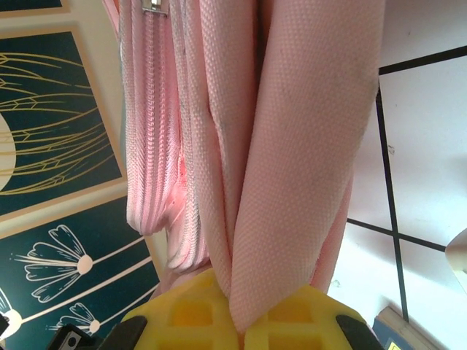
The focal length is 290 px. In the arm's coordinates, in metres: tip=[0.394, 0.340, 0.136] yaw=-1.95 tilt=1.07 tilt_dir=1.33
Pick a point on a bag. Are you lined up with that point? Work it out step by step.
Bag: at (250, 94)
Going straight down, the gripper lands at: (453, 177)
Offset right in the picture ≈ -0.006 m
Offset up in the picture ≈ 0.059 m
Picture right, in the arm's axes = (cos(yaw), sin(yaw)) = (cos(-1.95), sin(-1.95)) = (-0.370, -0.929)
Picture up, in the arm's axes = (-sin(yaw), cos(yaw)) = (0.929, -0.370)
Move = offset right × picture right + offset up × picture up = -0.006 × (-0.370, -0.929) + 0.059 × (0.929, -0.370) = (0.057, -0.016) m
New position = tip + move = (0.394, 0.340) + (0.057, -0.016) = (0.451, 0.324) m
Distance to move = √(0.057² + (-0.016)²) = 0.059 m
Lined up (within 0.02 m)? 0.059 ≥ 0.02, so no
